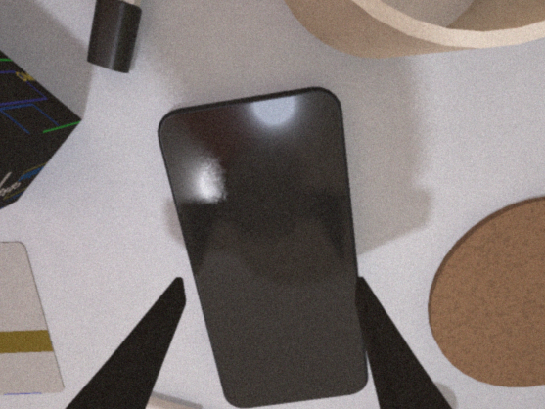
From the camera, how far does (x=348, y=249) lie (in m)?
0.167

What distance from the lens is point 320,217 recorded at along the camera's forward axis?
0.531 ft

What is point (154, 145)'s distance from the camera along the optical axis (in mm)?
160

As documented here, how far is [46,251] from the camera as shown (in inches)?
6.95

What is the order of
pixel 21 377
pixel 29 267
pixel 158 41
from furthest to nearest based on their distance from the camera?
pixel 21 377
pixel 29 267
pixel 158 41

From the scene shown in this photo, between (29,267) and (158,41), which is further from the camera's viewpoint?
(29,267)

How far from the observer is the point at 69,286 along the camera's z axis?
0.182 m

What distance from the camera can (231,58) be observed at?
149 mm

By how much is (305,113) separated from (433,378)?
0.154 meters

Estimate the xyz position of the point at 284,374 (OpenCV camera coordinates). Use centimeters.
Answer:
(0.6, 8.3, 18.9)

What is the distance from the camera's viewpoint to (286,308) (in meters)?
0.177

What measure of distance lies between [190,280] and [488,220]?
0.137 metres

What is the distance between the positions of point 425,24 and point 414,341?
163 millimetres

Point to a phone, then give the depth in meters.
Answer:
(270, 242), 0.166 meters

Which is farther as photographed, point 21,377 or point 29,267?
point 21,377

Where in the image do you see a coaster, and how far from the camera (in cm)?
[519,295], 17.9 cm

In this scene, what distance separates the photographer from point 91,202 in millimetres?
168

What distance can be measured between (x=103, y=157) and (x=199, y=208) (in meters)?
0.046

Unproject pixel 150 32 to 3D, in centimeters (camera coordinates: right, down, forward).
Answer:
(-4.6, -6.5, 14.6)

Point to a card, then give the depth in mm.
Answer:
(6, 325), 189 mm
